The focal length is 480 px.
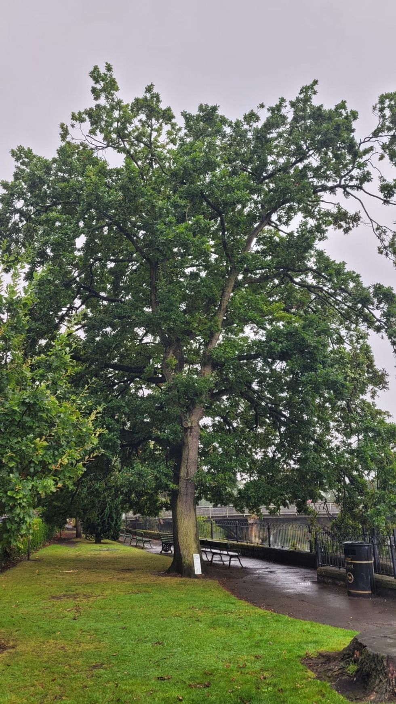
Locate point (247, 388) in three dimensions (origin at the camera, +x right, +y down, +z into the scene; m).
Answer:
(1.75, 1.27, 16.70)

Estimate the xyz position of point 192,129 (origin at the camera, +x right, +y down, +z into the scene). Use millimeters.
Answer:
(-194, -8543, 18297)

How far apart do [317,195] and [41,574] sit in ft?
54.8

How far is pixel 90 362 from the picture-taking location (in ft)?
52.6

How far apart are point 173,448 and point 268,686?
10723 mm

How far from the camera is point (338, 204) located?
1870 centimetres

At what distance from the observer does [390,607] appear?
9711 mm

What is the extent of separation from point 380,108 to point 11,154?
13292 millimetres

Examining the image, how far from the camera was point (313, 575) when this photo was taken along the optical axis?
15086 mm

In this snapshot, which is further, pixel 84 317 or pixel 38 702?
pixel 84 317

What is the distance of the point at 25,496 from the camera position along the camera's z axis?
18.7ft

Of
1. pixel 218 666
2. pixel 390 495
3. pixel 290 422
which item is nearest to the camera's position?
pixel 218 666

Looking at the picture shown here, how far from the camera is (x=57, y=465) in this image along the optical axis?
6133 mm

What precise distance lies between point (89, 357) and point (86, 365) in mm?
686

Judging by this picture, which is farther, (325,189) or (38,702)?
(325,189)

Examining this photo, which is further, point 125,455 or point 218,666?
point 125,455

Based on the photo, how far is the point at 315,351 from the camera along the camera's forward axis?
47.0ft

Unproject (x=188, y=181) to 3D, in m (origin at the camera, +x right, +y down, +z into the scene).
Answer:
(-0.29, -5.45, 15.24)

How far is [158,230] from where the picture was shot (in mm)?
13570

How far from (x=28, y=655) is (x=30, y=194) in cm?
1394

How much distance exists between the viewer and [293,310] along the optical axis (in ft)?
62.2

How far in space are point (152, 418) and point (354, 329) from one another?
847 centimetres

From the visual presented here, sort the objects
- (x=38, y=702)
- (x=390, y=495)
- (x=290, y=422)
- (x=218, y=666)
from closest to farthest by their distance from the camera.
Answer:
(x=38, y=702), (x=218, y=666), (x=390, y=495), (x=290, y=422)
